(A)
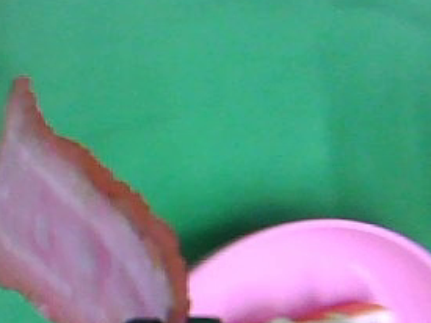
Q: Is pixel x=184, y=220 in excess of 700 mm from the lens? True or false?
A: false
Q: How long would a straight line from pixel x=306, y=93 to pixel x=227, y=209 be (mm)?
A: around 71 mm
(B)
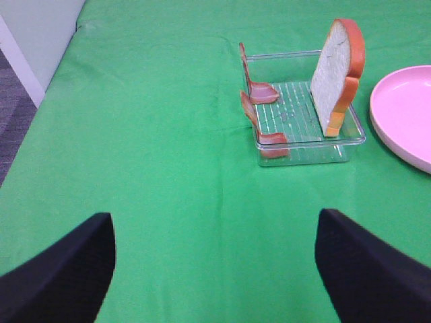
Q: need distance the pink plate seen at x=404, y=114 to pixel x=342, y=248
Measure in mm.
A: around 454 mm
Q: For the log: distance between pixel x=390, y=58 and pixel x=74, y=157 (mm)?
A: around 542 mm
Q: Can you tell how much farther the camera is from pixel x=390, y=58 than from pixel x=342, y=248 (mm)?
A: around 482 mm
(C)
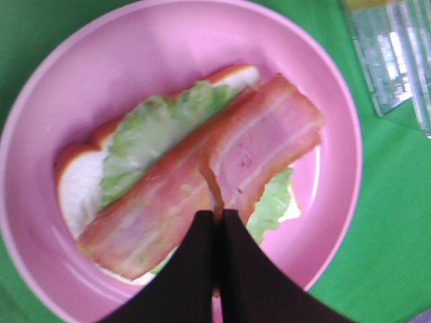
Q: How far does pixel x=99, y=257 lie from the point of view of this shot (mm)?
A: around 170 mm
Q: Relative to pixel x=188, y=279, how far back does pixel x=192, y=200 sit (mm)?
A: around 106 mm
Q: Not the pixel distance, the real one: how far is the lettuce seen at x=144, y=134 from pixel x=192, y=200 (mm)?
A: around 44 mm
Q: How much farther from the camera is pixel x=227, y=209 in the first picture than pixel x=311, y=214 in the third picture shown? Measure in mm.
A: 114 mm
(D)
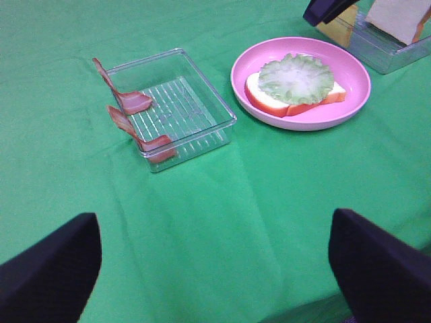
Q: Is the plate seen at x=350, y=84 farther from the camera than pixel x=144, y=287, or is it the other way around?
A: the plate seen at x=350, y=84
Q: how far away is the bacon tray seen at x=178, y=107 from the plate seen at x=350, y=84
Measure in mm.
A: around 275 mm
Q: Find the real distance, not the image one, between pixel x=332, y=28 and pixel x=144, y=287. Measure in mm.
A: around 535 mm
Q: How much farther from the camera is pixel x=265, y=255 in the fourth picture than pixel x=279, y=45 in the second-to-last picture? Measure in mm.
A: 170 mm
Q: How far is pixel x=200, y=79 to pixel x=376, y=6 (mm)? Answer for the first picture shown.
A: around 110 mm
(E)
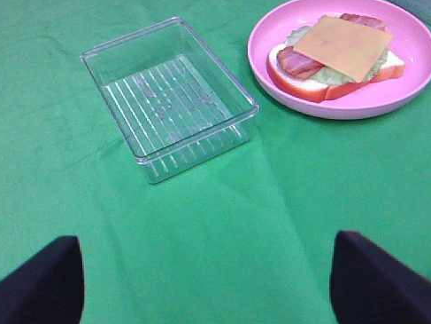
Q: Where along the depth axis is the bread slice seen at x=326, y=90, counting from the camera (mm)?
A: around 478 mm
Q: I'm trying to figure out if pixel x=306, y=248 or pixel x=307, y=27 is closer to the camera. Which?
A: pixel x=306, y=248
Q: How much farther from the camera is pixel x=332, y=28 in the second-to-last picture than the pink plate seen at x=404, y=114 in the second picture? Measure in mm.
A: 132 mm
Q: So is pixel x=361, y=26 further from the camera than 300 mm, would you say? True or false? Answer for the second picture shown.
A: true
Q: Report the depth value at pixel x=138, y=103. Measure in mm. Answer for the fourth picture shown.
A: around 527 mm
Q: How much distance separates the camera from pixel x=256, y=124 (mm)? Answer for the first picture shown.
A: around 365 mm
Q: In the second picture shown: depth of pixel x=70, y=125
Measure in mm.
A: around 509 mm
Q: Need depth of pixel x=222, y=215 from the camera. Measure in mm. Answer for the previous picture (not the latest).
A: around 397 mm
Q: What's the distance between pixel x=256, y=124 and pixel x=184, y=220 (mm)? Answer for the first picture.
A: around 58 mm
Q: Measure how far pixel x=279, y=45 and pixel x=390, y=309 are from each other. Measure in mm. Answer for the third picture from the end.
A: around 275 mm
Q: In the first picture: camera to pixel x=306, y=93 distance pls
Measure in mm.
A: around 379 mm
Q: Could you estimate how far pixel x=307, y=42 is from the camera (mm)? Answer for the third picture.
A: around 191 mm
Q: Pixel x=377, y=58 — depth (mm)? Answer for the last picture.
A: around 483 mm
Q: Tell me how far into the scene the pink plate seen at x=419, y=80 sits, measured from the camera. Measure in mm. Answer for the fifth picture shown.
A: around 480 mm
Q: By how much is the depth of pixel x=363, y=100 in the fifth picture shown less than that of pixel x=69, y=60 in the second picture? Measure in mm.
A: 138 mm
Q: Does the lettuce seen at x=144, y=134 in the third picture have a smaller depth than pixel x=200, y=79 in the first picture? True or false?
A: true
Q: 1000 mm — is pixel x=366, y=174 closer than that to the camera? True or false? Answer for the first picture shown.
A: true
